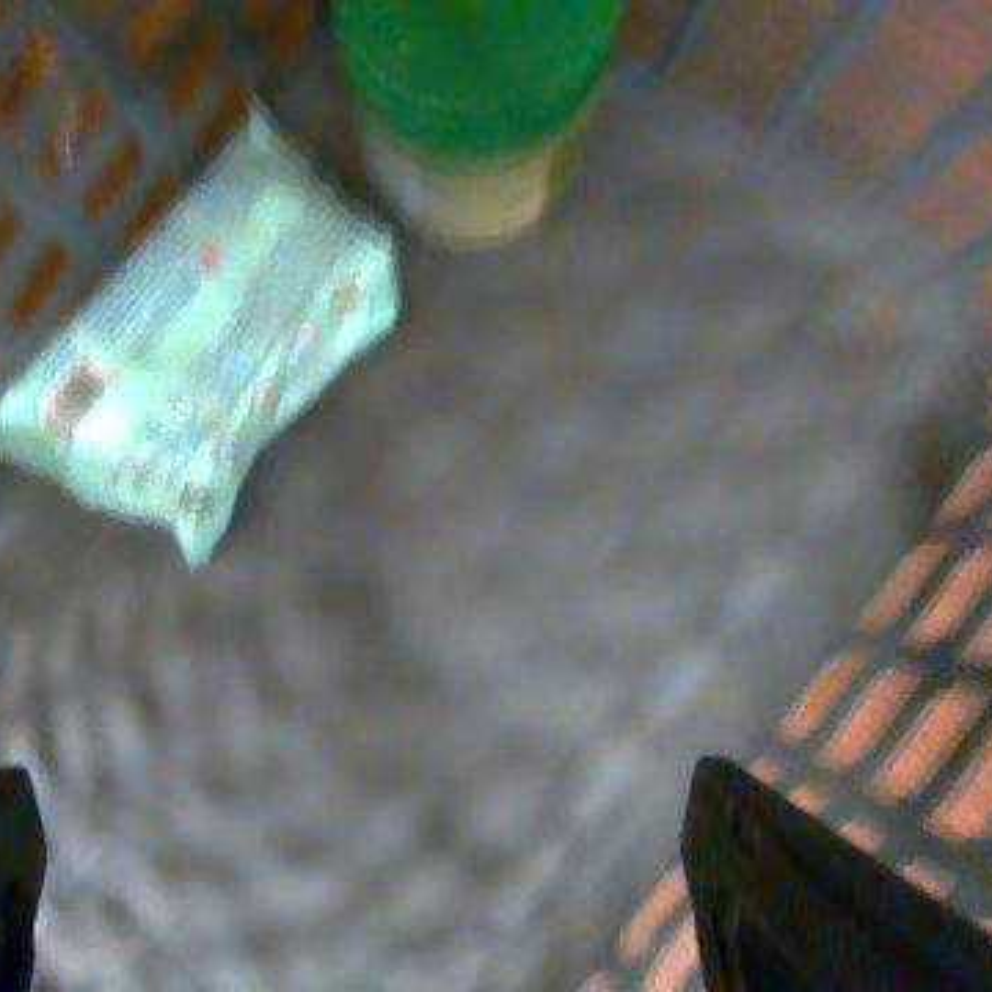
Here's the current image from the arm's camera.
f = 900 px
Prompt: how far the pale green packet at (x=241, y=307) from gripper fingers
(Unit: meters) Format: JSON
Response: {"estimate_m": 0.184}

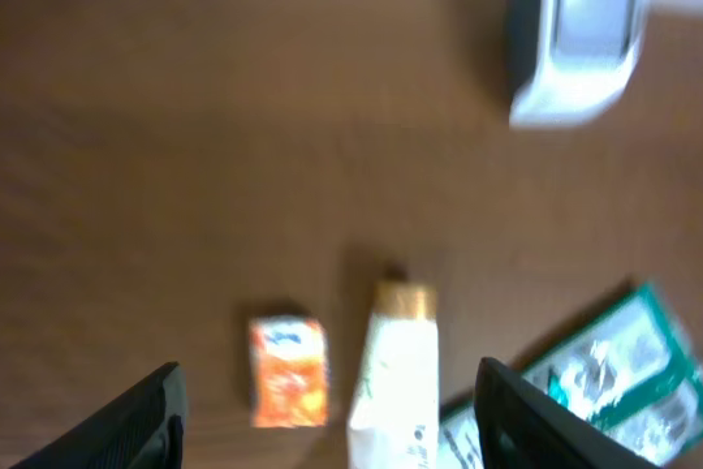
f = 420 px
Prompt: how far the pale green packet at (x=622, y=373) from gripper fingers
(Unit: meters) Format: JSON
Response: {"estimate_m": 0.374}

